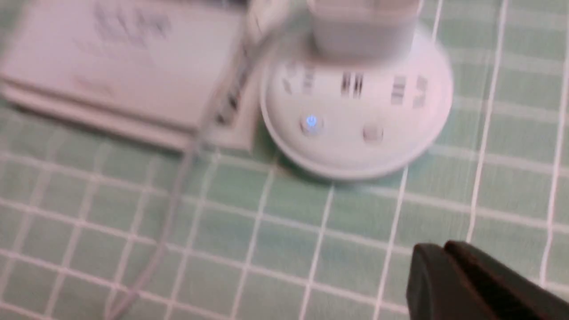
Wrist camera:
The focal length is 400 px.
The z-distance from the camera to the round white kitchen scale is 28.1 cm.
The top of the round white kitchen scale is 3.2 cm above the table.
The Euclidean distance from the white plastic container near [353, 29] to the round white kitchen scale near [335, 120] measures 6.0 cm.
